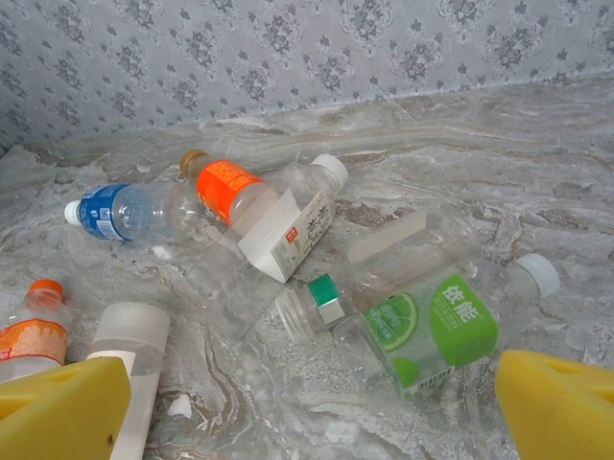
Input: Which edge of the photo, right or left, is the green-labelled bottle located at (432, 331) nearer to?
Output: right
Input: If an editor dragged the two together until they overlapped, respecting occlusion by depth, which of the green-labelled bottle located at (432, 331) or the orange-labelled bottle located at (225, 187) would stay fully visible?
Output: the green-labelled bottle
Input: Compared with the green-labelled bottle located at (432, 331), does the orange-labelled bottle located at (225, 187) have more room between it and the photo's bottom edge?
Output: yes
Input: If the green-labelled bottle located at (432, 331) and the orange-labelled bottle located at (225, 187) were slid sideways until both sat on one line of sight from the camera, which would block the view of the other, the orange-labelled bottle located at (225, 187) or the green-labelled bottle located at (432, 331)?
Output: the green-labelled bottle
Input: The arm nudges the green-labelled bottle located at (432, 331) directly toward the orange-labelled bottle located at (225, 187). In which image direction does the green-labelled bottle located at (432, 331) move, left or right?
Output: left
